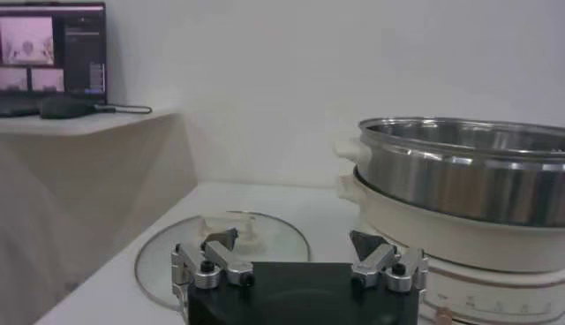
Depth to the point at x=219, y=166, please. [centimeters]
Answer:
Maybe 82.3 cm.
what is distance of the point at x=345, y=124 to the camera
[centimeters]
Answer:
Roughly 75.4 cm.
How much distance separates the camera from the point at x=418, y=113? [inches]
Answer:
The camera is 28.5 in from the point at x=418, y=113.
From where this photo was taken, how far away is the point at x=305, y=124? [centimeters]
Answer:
I'd estimate 76.6 cm.
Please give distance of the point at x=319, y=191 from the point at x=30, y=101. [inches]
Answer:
About 29.5 in.
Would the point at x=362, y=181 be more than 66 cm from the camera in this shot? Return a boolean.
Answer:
false
